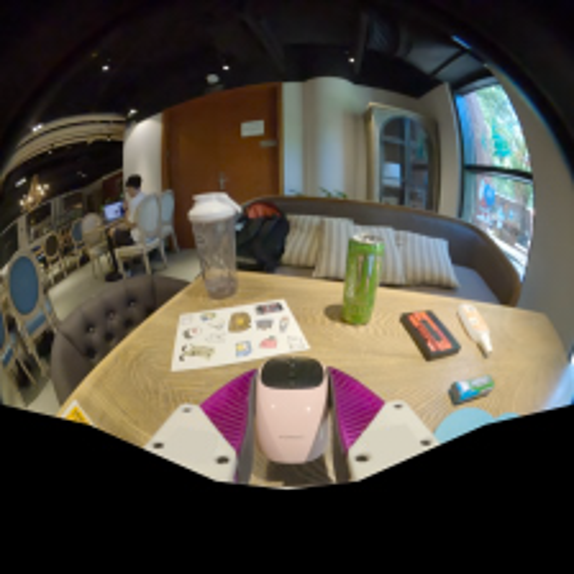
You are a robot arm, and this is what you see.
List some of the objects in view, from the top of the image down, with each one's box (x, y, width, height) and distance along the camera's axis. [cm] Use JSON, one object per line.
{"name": "white framed chair", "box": [161, 190, 18, 61], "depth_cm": 271.7}
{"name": "clear plastic shaker bottle", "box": [187, 192, 54, 108], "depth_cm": 39.0}
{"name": "white framed chair", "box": [115, 195, 52, 82], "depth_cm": 214.9}
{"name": "black backpack", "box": [236, 202, 54, 70], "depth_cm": 131.7}
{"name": "laptop", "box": [102, 202, 21, 21], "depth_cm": 222.8}
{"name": "striped pillow", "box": [282, 215, 41, 51], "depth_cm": 127.0}
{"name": "striped pillow", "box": [313, 218, 41, 61], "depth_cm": 117.6}
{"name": "striped pillow", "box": [354, 226, 51, 58], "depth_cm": 99.8}
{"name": "striped pillow", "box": [395, 231, 64, 56], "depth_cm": 99.6}
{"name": "green beverage can", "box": [343, 233, 41, 92], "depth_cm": 32.4}
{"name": "white sticker sheet", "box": [172, 300, 138, 72], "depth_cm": 36.8}
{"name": "black red cassette tape", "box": [400, 310, 61, 51], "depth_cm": 33.4}

